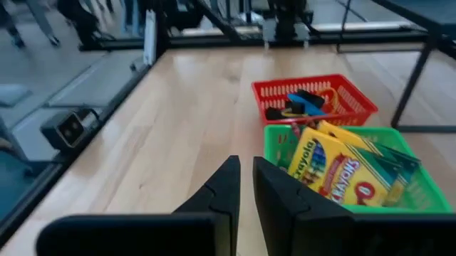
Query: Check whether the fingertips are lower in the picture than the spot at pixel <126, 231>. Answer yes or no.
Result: No
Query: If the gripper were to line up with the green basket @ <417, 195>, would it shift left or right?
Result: right
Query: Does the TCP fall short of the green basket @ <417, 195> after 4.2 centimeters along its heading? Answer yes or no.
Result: Yes
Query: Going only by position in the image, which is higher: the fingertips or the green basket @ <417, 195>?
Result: The fingertips
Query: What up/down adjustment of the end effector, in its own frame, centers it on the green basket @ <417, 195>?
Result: Down: 8.0 centimeters
